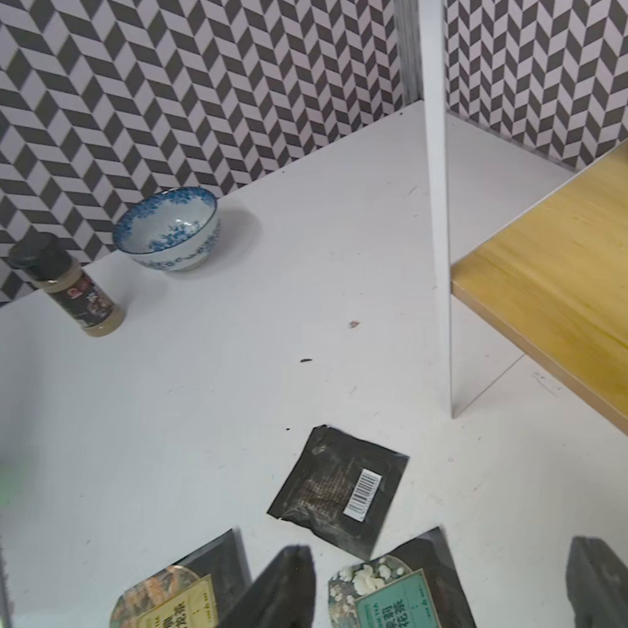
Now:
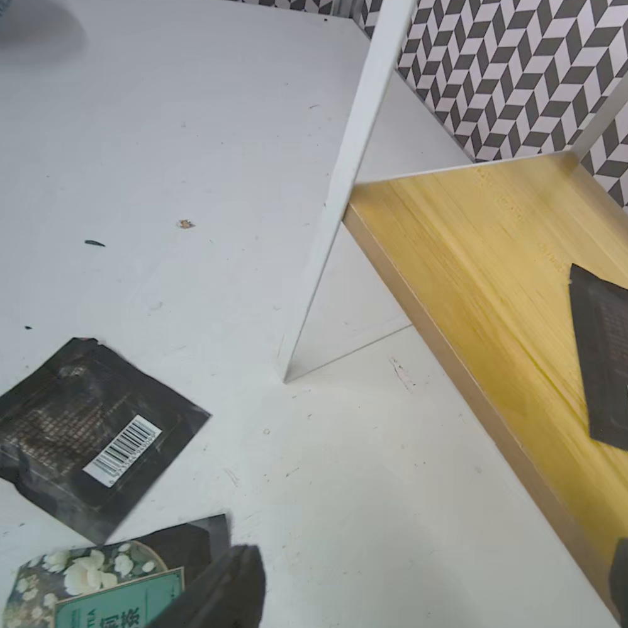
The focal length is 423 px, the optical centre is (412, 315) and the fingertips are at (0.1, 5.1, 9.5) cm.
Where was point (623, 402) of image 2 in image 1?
out of view
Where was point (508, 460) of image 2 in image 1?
[626, 434]
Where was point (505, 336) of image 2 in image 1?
[597, 335]
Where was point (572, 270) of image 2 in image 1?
out of view
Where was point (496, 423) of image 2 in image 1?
[605, 407]
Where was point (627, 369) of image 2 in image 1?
out of view
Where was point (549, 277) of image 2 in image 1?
out of view
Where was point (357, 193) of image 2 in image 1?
[454, 271]
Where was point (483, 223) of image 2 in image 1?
[560, 248]
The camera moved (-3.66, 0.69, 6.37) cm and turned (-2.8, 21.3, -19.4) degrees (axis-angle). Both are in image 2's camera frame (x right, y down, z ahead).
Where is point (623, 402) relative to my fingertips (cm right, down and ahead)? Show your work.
Same point in image 1: out of view, so can't triangulate
Depth by eye ≈ 18.0 cm
Right of the camera ≈ 8.9 cm
Down from the camera ≈ 3.4 cm
From the fingertips = (right, down, depth) − fingertips = (8.9, 3.4, 18.0) − (0.1, 5.1, 9.5) = (8.8, -1.7, 8.5) cm
Would the fingertips close on that exact spot? no
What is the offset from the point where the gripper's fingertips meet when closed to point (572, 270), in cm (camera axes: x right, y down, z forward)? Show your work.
Same point in image 1: out of view, so can't triangulate
Depth by eye ≈ 22.4 cm
Right of the camera ≈ 8.5 cm
Down from the camera ≈ -2.2 cm
From the fingertips = (right, down, depth) − fingertips = (8.5, -2.2, 22.4) − (0.1, 5.1, 9.5) = (8.4, -7.3, 12.9) cm
Would the fingertips close on that exact spot? no
